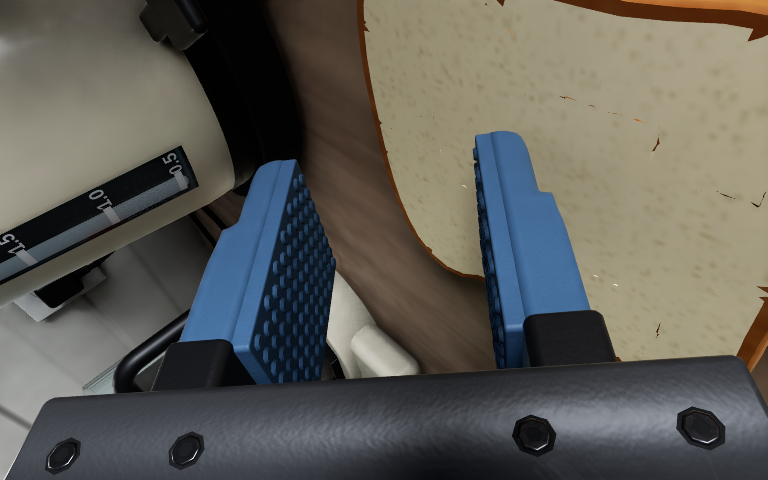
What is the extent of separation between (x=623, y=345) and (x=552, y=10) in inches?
3.46

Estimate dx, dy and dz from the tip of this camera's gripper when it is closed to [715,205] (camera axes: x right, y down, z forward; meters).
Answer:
(0.056, 0.002, -0.038)

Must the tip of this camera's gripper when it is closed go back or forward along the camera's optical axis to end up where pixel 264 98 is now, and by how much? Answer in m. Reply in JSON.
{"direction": "forward", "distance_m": 0.081}

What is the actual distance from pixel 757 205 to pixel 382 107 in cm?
9.8

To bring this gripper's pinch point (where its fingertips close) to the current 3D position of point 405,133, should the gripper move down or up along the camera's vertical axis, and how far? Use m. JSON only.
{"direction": "up", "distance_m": 0.023}

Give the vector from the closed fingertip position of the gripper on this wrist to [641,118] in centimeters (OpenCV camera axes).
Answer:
(4.3, -1.4, -3.7)

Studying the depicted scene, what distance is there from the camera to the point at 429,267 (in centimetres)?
22.7

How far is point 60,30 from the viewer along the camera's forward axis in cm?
17.7

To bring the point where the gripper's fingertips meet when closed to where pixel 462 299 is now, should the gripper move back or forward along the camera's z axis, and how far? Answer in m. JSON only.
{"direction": "forward", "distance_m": 0.091}

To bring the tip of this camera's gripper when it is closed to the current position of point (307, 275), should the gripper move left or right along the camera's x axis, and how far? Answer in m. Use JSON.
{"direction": "left", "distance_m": 0.021}

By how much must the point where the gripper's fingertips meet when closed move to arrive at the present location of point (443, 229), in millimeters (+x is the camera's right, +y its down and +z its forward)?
(16, 5, 40)

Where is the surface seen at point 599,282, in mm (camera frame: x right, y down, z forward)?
(54, 11, 129)

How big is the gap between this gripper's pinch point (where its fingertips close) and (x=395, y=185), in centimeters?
4.8

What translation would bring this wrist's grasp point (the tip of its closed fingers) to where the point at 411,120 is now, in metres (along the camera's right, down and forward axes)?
(0.005, -0.026, 0.016)

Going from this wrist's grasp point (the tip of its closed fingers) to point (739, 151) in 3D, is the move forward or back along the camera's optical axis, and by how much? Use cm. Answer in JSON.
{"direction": "back", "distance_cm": 4.7}

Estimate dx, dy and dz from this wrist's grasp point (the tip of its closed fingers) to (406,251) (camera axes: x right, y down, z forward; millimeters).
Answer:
(7, 14, 104)

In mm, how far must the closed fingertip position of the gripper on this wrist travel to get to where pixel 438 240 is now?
50

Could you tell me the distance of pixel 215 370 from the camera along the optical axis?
8.1 cm

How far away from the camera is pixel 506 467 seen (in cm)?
5.8

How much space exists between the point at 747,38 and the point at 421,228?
0.118 meters
